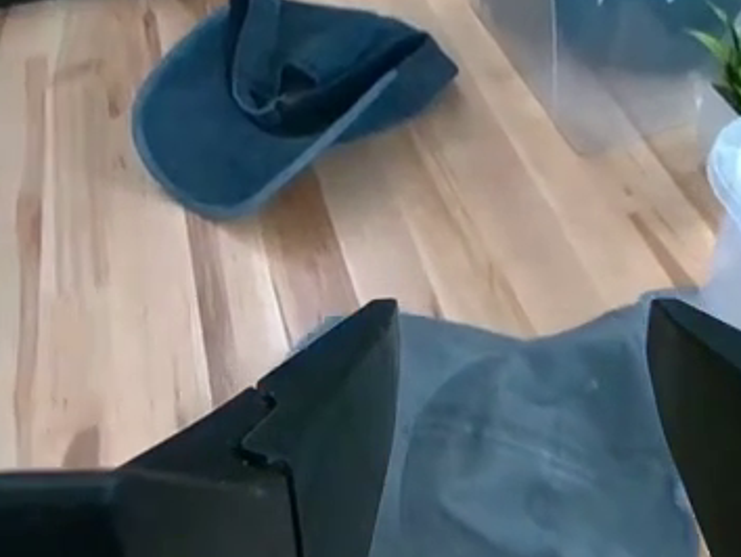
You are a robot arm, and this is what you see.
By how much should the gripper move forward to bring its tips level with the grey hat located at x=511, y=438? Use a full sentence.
The gripper's remaining advance to be level with the grey hat located at x=511, y=438 is 13.5cm.

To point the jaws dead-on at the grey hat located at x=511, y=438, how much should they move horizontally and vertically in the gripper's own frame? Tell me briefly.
Move the gripper 0.6cm right and 13.4cm down.

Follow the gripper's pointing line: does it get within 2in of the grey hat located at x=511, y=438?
no

